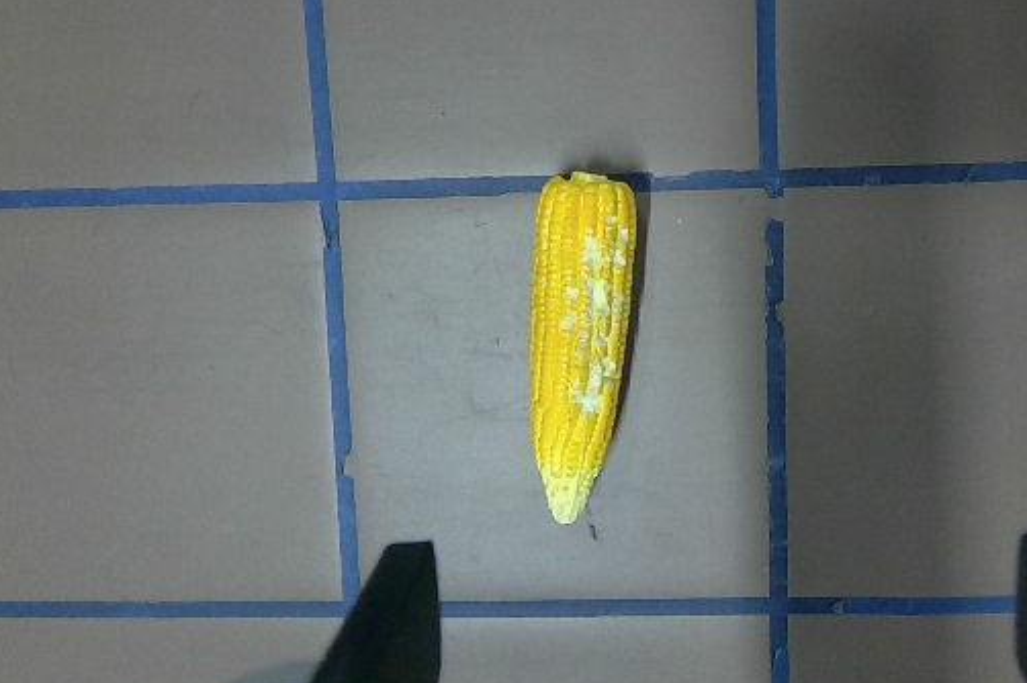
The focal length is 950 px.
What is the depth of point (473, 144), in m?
0.51
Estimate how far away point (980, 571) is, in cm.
51.9
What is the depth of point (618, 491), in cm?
52.2
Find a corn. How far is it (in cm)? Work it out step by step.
Pixel: (588, 211)
Edges: (565, 522), (590, 174)
Apparent size = √((590 - 565)² + (522 - 174)²) = 349 px
True size ≈ 18.2 cm
Depth = focal length × true size / apparent size = 950 × 18.2 / 349 = 49.5 cm
